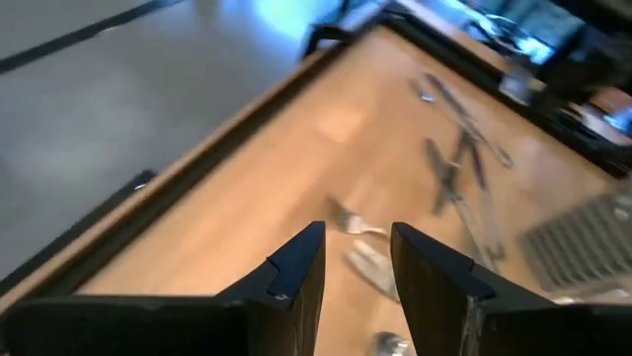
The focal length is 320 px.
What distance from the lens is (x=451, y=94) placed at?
1.965 ft

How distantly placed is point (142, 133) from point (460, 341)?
150.6cm

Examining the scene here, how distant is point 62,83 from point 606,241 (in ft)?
5.905

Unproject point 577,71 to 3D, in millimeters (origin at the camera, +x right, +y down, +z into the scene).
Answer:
(439, -186, 537)

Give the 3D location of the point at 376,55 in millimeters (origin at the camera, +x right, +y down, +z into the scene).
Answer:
(107, -233, 592)

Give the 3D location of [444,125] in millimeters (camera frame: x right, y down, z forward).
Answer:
(215, -96, 546)

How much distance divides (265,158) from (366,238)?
0.161m

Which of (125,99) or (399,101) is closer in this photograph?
(399,101)

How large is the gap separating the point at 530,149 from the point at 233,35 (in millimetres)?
1707

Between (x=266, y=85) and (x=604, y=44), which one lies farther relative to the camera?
(x=266, y=85)

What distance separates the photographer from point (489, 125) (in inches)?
22.93

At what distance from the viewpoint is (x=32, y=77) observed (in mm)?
1324

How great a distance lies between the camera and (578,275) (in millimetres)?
386

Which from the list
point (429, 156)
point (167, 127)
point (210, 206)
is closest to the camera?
point (210, 206)

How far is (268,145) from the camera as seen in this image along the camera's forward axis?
0.416 metres

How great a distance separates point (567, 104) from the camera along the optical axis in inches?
23.36

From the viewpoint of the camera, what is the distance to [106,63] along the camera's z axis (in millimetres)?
1465

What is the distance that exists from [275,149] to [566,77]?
529 millimetres

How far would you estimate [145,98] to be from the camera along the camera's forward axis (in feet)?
4.687

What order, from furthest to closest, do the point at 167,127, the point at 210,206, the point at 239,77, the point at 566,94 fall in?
the point at 239,77
the point at 167,127
the point at 566,94
the point at 210,206

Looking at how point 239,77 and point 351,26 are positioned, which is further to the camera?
point 239,77

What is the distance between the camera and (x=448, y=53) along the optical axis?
0.646 metres

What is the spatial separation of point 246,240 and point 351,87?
311 millimetres
